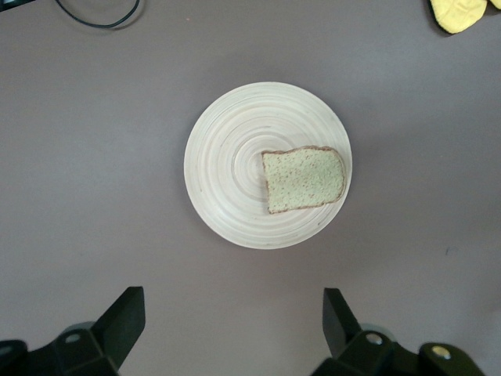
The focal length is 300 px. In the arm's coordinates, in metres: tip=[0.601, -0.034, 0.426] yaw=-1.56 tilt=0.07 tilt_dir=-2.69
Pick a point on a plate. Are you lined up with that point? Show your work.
Plate: at (227, 172)
Where the gripper would land: (240, 189)
Offset right in the image ≈ -0.024 m
Offset up in the image ≈ 0.034 m
Image right, in the arm's axes = (cos(yaw), sin(yaw)) = (cos(-1.56), sin(-1.56)) = (0.011, -1.000)
Image up, in the arm's axes = (-sin(yaw), cos(yaw)) = (1.000, 0.011)
Move = offset right × image right + offset up × image up = -0.024 × (0.011, -1.000) + 0.034 × (1.000, 0.011) = (0.034, 0.024) m
Target = tip + move = (0.601, -0.034) + (0.034, 0.024) = (0.635, -0.010) m
Distance to move = √(0.034² + 0.024²) = 0.042 m
Lined up (within 0.02 m)? 0.042 ≥ 0.02, so no
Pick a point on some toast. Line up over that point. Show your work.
Toast: at (304, 178)
Where the gripper would land: (240, 189)
Offset right in the image ≈ 0.118 m
Offset up in the image ≈ 0.022 m
Image right, in the arm's axes = (cos(yaw), sin(yaw)) = (cos(-1.56), sin(-1.56)) = (0.011, -1.000)
Image up, in the arm's axes = (-sin(yaw), cos(yaw)) = (1.000, 0.011)
Move = offset right × image right + offset up × image up = 0.118 × (0.011, -1.000) + 0.022 × (1.000, 0.011) = (0.023, -0.118) m
Target = tip + move = (0.601, -0.034) + (0.023, -0.118) = (0.624, -0.152) m
Distance to move = √(0.023² + (-0.118)²) = 0.120 m
Lined up before the move (within 0.02 m)? 0.120 ≥ 0.02, so no
